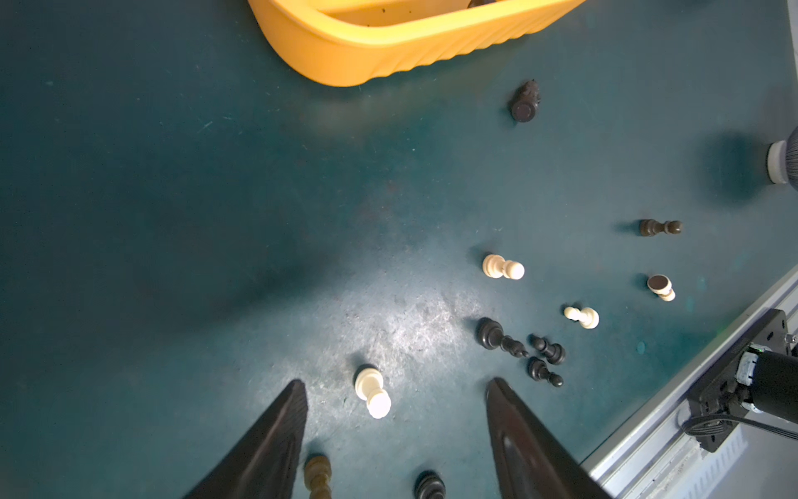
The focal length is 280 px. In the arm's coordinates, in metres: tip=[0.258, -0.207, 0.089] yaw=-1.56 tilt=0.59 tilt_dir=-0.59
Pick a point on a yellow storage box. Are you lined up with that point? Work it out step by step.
Yellow storage box: pixel (347, 42)
Going straight down, the gripper lands at: (349, 334)
Offset right in the picture: about -0.014 m
Offset up in the picture: about 0.120 m
Picture right, in the arm's axes = (cos(yaw), sin(yaw)) = (cos(-1.56), sin(-1.56)) = (0.011, -1.000)
Picture up, in the arm's axes = (-sin(yaw), cos(yaw)) = (1.000, 0.011)
Move = offset right * picture right + offset up * picture up = -0.014 * (0.011, -1.000) + 0.120 * (1.000, 0.011) = (0.120, 0.015) m
Target = tip + move = (0.258, -0.207) + (0.120, 0.015) = (0.378, -0.192) m
Length of the move = sqrt(0.120^2 + 0.015^2) = 0.121 m
Lined up (within 0.02 m)? 0.121 >= 0.02, so no
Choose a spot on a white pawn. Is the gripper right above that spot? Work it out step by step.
White pawn: pixel (370, 390)
Going straight down, the gripper lands at: (349, 334)
Offset right in the picture: about 0.009 m
Offset up in the picture: about -0.028 m
Picture right, in the arm's axes = (cos(yaw), sin(yaw)) = (cos(-1.56), sin(-1.56)) = (0.011, -1.000)
Picture up, in the arm's axes = (-sin(yaw), cos(yaw)) = (1.000, 0.011)
Move = offset right * picture right + offset up * picture up = 0.009 * (0.011, -1.000) + (-0.028) * (1.000, 0.011) = (-0.028, -0.009) m
Target = tip + move = (0.258, -0.207) + (-0.028, -0.009) = (0.230, -0.216) m
Length of the move = sqrt((-0.028)^2 + (-0.009)^2) = 0.029 m
Lined up (within 0.02 m)? 0.029 >= 0.02, so no
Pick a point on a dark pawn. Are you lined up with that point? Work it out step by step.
Dark pawn: pixel (652, 227)
Going straight down, the gripper lands at: (349, 334)
Offset right in the picture: about 0.273 m
Offset up in the picture: about 0.064 m
Picture right, in the arm's axes = (cos(yaw), sin(yaw)) = (cos(-1.56), sin(-1.56)) = (0.011, -1.000)
Picture up, in the arm's axes = (-sin(yaw), cos(yaw)) = (1.000, 0.011)
Move = offset right * picture right + offset up * picture up = 0.273 * (0.011, -1.000) + 0.064 * (1.000, 0.011) = (0.067, -0.272) m
Target = tip + move = (0.258, -0.207) + (0.067, -0.272) = (0.325, -0.479) m
Length of the move = sqrt(0.067^2 + (-0.272)^2) = 0.280 m
Lined up (within 0.02 m)? 0.280 >= 0.02, so no
